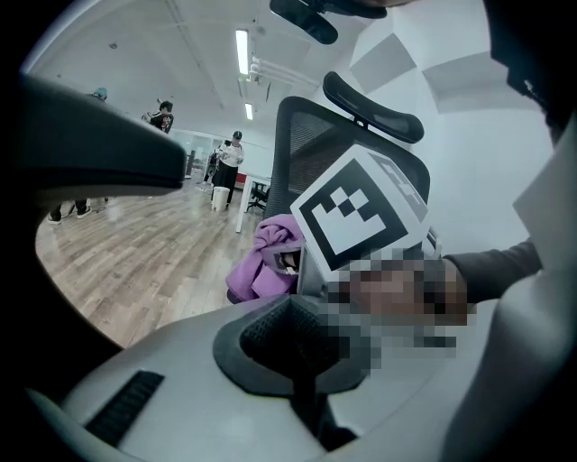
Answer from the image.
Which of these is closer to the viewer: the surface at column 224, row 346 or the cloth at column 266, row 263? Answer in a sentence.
Of the surface at column 224, row 346 and the cloth at column 266, row 263, the one in front from the camera's view is the surface at column 224, row 346.
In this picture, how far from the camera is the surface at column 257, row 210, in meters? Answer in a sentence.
In camera coordinates, the surface at column 257, row 210 has a depth of 3.193 m.
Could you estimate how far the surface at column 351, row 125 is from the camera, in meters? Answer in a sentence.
Along the camera's viewing axis, the surface at column 351, row 125 is 0.301 m out.
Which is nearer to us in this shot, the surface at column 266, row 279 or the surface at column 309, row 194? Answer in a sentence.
Measured from the camera, the closer of the surface at column 266, row 279 and the surface at column 309, row 194 is the surface at column 309, row 194.
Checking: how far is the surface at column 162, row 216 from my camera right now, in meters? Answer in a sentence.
Judging by eye, the surface at column 162, row 216 is 1.426 m from the camera.
